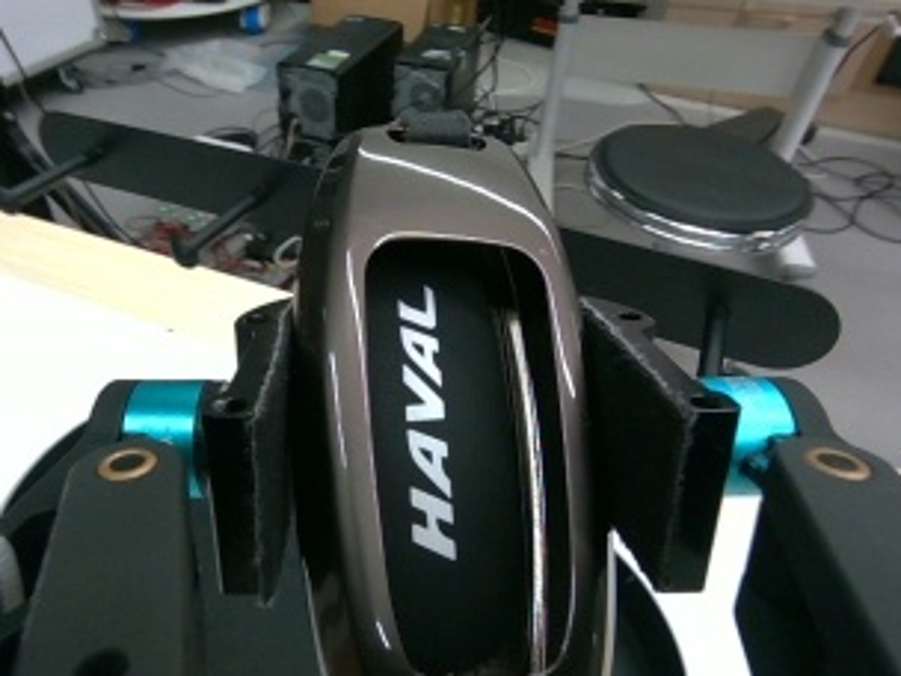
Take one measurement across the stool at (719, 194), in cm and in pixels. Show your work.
Real span ≈ 29.4 cm
Edge pixels: (595, 152), (800, 221)
Span in the image = √((800 − 595)² + (221 − 152)²) = 216 px
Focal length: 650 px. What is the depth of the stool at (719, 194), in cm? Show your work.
Distance from the camera = focal length × real span ÷ span in the image = 650 × 29.4 ÷ 216 = 88.5 cm
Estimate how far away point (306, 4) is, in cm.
293.6
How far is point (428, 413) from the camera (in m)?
0.087
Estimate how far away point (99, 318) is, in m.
0.425
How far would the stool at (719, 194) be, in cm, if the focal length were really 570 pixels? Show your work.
Distance from the camera = focal length × real span ÷ span in the image = 570 × 29.4 ÷ 216 = 77.6 cm
